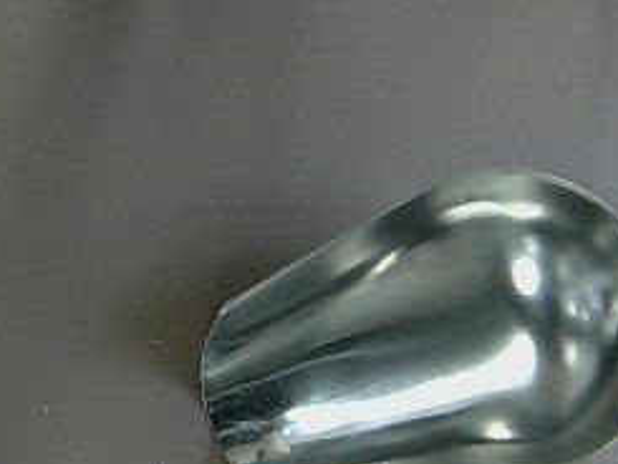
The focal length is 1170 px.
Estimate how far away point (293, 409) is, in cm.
38.4
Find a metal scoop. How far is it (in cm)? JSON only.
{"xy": [467, 341], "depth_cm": 38.6}
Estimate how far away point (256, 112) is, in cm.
42.2
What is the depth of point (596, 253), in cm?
38.5
